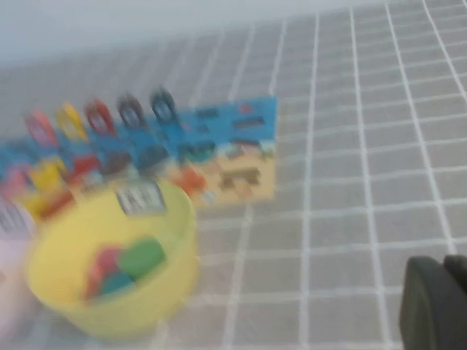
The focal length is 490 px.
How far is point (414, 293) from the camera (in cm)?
10.8
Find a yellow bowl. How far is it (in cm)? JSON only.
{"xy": [68, 241], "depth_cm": 37.2}
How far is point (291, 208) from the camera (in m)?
0.382
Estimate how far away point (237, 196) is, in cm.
40.6
